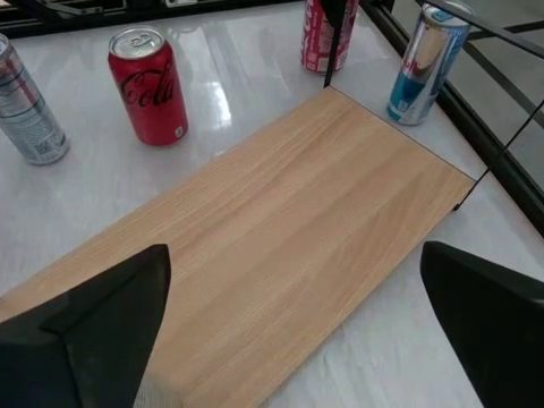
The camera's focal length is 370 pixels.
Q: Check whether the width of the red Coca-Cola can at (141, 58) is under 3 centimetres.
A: No.
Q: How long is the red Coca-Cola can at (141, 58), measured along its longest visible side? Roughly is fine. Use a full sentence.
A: In the real world, the longest dimension of the red Coca-Cola can at (141, 58) is about 13 centimetres.
